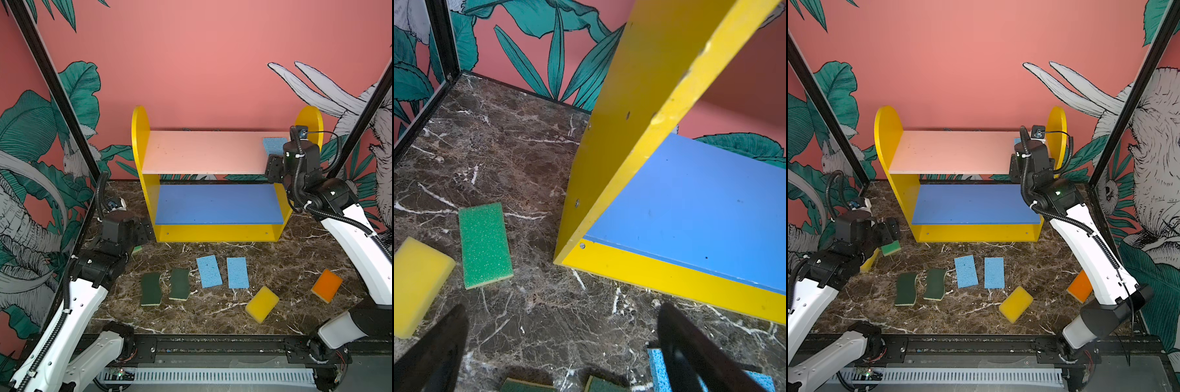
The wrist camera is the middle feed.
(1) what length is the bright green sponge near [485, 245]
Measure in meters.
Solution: ~0.115 m
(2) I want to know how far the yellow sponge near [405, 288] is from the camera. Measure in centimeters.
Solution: ~28.4 cm
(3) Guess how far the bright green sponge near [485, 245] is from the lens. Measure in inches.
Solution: ~13.3 in
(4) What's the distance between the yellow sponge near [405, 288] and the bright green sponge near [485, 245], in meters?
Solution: ~0.109 m
